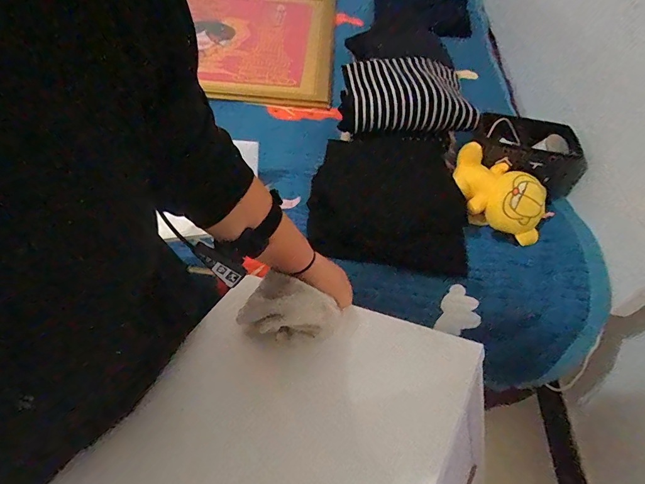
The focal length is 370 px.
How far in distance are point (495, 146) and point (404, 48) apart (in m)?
0.80

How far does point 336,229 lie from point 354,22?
2.625 feet

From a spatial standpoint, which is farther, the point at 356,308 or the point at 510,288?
the point at 510,288

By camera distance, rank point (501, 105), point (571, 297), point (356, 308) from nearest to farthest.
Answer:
point (356, 308) → point (571, 297) → point (501, 105)

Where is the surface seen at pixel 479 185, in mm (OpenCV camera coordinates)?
(305, -111, 719)

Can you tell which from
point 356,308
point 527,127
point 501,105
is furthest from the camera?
point 501,105

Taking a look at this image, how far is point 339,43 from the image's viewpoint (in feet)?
3.99

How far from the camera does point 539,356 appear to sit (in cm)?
66.4

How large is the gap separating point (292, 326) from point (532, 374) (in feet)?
1.64

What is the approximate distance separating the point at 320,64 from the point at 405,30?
0.42 m

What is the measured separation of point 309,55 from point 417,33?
1.333ft

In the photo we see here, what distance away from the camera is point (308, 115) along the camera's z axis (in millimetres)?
981

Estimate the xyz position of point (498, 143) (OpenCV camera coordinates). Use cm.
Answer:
(34.4, -19.3, 72.3)

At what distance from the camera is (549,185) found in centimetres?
75.8

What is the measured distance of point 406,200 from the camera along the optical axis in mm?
808

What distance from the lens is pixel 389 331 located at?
46.8 centimetres

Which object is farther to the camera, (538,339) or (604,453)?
(604,453)

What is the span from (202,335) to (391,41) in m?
1.31

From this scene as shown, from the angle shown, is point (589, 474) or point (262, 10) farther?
point (262, 10)

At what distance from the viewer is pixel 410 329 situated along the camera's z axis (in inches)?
17.92

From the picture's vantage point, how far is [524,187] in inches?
26.95

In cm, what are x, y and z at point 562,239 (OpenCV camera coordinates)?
(45.6, -0.4, 70.1)

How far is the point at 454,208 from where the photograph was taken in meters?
0.75
